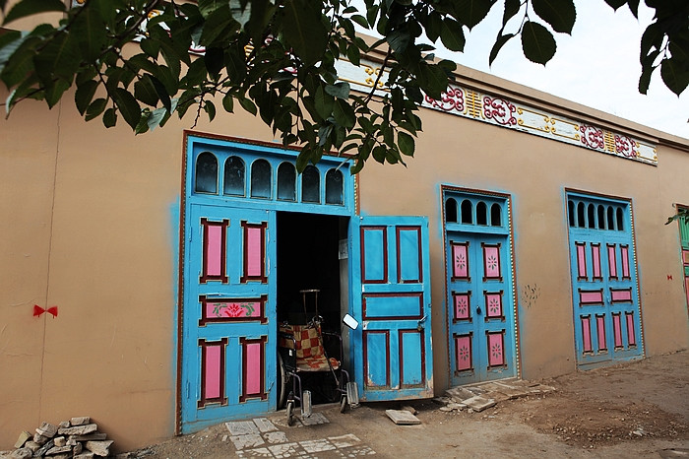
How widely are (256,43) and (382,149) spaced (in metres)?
1.15

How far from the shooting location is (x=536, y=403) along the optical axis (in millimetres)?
5316

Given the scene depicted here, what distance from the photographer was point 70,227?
3.86 meters

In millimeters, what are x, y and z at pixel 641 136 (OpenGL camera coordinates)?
(5180, 1624, -8328)

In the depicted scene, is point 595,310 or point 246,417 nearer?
point 246,417

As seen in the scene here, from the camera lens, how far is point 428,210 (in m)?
5.66

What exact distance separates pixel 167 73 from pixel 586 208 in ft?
23.8

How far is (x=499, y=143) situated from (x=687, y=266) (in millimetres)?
4982

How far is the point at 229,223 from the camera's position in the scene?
4.50m

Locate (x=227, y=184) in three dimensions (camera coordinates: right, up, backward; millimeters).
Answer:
(-1122, 431, -4590)

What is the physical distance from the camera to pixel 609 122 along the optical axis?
7.82 metres

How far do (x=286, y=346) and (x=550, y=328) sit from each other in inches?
152

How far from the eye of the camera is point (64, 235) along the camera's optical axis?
12.6ft

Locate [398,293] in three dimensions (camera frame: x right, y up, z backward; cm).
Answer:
(56, -66, -498)

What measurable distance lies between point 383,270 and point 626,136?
19.0 ft

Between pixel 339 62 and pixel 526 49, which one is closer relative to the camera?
pixel 526 49

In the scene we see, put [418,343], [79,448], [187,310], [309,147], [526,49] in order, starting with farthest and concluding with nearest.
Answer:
[418,343], [187,310], [79,448], [309,147], [526,49]

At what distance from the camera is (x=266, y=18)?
3.36 ft

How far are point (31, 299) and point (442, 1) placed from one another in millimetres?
3673

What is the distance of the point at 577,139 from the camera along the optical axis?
24.3 feet

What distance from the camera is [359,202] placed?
17.0 feet

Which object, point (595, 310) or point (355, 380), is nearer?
point (355, 380)

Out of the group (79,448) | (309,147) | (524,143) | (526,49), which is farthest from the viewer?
(524,143)
